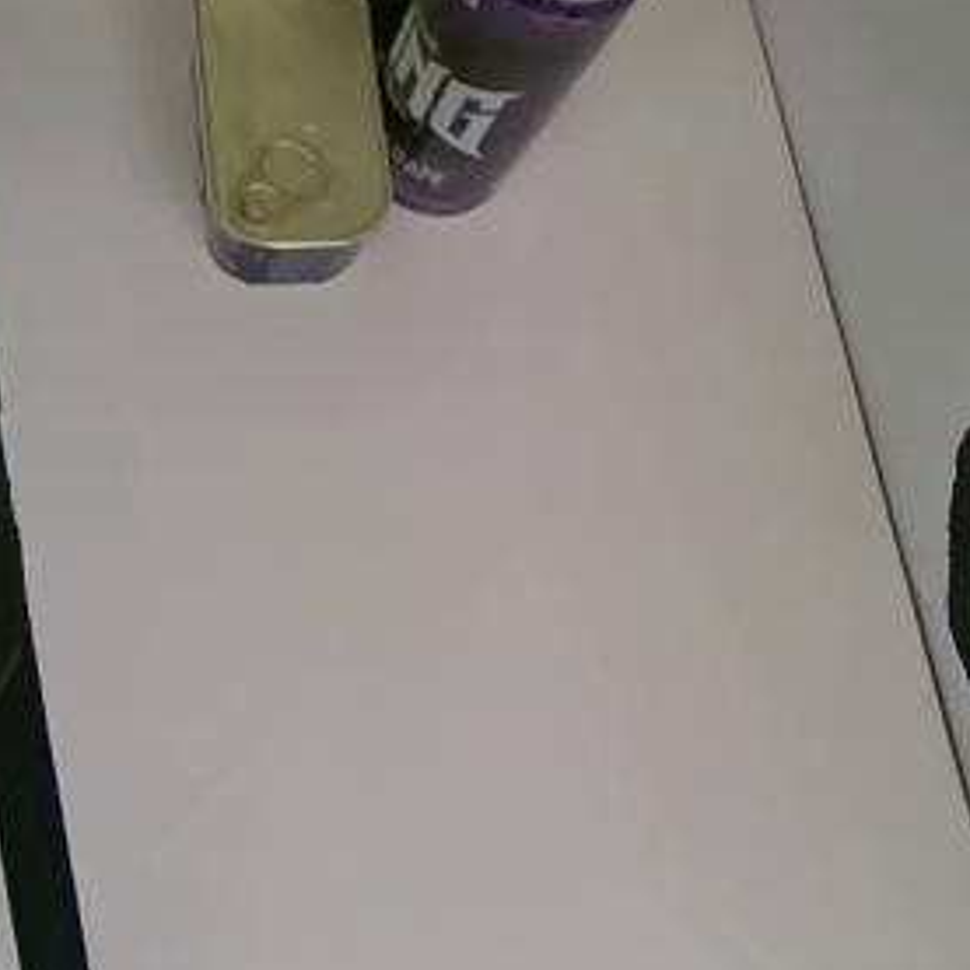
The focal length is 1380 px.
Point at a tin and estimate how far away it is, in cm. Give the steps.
Pixel: (295, 113)
Edge pixels: (199, 123), (380, 110)
Span in pixels = √((380 − 199)² + (123 − 110)²) = 181 px
True span ≈ 5.7 cm
Depth = focal length × true span ÷ span in pixels = 1380 × 5.7 ÷ 181 = 43.5 cm
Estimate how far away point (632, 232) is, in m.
0.516
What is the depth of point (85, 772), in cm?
40.6
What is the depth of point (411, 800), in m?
0.434
